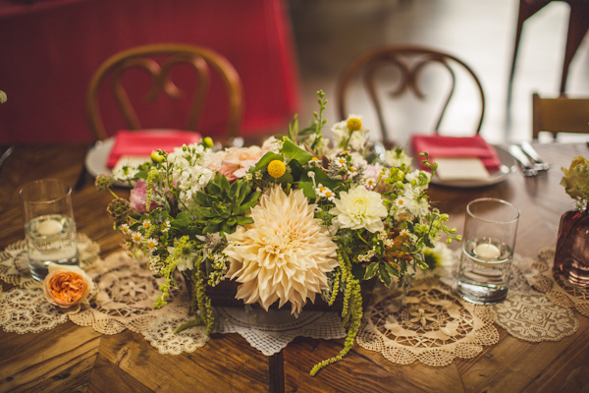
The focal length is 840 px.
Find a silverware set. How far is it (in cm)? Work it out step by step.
Position in the image: (528, 159)
Edges: (511, 144), (543, 171)
Size in pixels = sqrt((543 - 511)^2 + (171 - 144)^2) = 42 px
Real size: about 9.2 cm
Distance = focal length * real size / size in pixels = 840 * 9.2 / 42 = 184.0 cm
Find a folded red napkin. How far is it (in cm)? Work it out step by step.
Position in the image: (148, 142)
Edges: (111, 150), (199, 134)
Size in pixels = sqrt((199 - 111)^2 + (150 - 134)^2) = 89 px
Real size: about 20.4 cm
Distance = focal length * real size / size in pixels = 840 * 20.4 / 89 = 192.5 cm
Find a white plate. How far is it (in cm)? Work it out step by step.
Position in the image: (492, 179)
Edges: (432, 183), (514, 163)
Size in pixels = sqrt((514 - 432)^2 + (183 - 163)^2) = 84 px
Real size: about 18.5 cm
Distance = focal length * real size / size in pixels = 840 * 18.5 / 84 = 185.0 cm
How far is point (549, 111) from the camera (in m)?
1.980
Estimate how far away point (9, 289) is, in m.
1.509
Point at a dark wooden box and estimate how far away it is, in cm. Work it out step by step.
Position in the image: (319, 305)
Edges: (207, 295), (368, 299)
Size in pixels = sqrt((368 - 207)^2 + (299 - 295)^2) = 161 px
Real size: about 27.6 cm
Distance = focal length * real size / size in pixels = 840 * 27.6 / 161 = 144.0 cm
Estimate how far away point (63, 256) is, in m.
1.535
